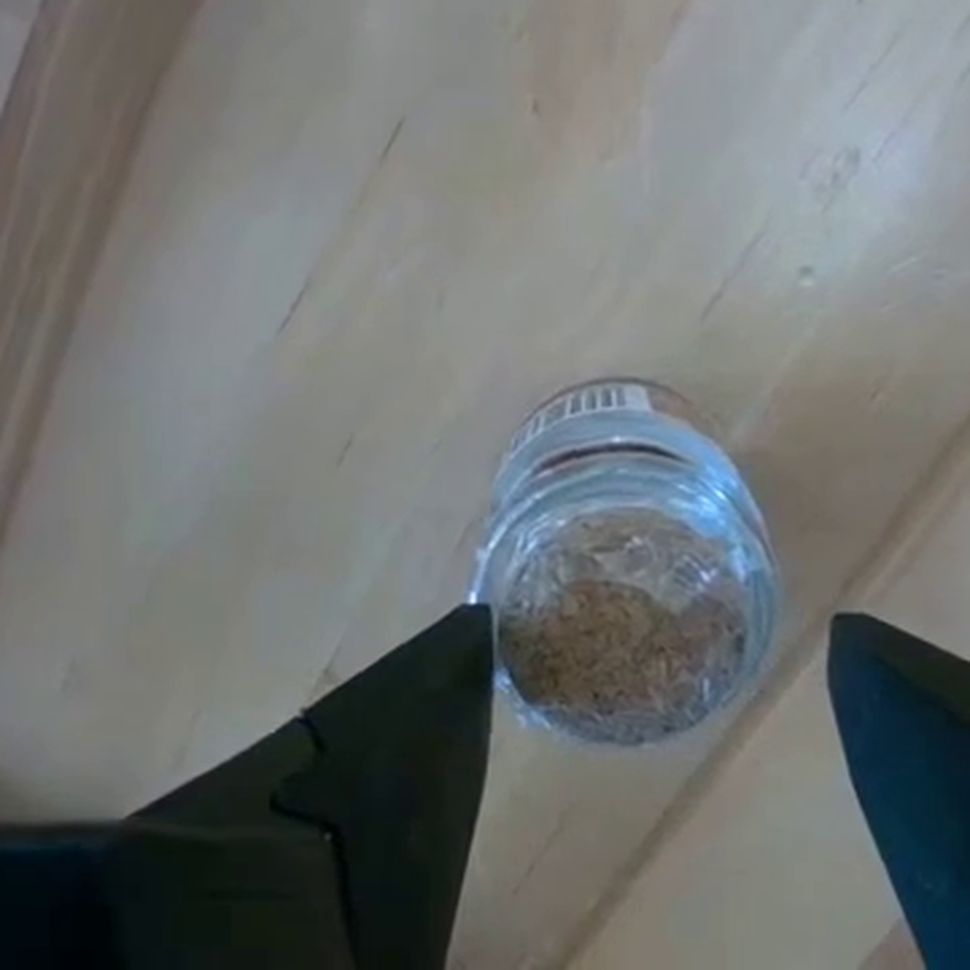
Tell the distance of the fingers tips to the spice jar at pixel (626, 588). 15 millimeters
